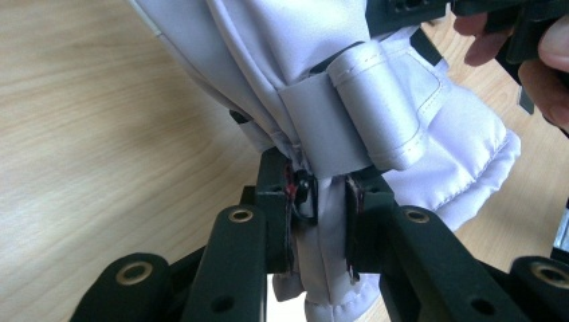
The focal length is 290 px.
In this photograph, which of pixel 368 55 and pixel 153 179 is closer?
pixel 368 55

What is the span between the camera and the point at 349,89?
7.3 cm

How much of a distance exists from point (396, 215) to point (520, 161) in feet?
1.049

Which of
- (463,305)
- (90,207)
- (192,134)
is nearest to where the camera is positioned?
(463,305)

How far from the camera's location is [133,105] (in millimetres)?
178

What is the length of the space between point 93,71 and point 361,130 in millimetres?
177

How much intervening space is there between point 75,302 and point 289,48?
5.78 inches

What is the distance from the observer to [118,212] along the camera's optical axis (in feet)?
0.502

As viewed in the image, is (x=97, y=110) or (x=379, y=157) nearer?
(x=379, y=157)

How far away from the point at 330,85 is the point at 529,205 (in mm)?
314

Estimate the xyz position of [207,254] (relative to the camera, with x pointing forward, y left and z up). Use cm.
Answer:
(6.0, 1.6, -1.9)

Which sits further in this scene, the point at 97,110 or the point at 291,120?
the point at 97,110

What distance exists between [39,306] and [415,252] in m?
0.158

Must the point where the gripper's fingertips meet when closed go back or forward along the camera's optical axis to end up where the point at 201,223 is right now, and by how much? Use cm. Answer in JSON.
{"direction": "forward", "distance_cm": 5.3}

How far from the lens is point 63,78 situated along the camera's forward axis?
0.169 m

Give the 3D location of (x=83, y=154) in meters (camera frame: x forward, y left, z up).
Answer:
(0.157, 0.109, 0.003)

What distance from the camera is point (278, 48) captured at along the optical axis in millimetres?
76

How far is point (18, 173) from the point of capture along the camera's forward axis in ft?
0.470

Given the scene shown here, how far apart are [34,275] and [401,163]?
0.163 metres

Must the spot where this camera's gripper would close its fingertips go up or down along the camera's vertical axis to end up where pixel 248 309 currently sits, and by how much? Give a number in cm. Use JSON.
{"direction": "down", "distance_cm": 1.7}

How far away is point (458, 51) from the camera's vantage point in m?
0.345

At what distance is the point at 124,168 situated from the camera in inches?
6.40

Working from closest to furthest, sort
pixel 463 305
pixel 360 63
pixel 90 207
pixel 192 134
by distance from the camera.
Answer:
1. pixel 463 305
2. pixel 360 63
3. pixel 90 207
4. pixel 192 134

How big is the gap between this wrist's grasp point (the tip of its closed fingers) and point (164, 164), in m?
0.099

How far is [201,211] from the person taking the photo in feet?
0.555

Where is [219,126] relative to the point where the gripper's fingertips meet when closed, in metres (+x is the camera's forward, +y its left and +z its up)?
(0.081, 0.053, 0.030)

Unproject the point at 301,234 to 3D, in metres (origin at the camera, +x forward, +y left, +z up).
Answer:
(0.091, -0.005, -0.023)
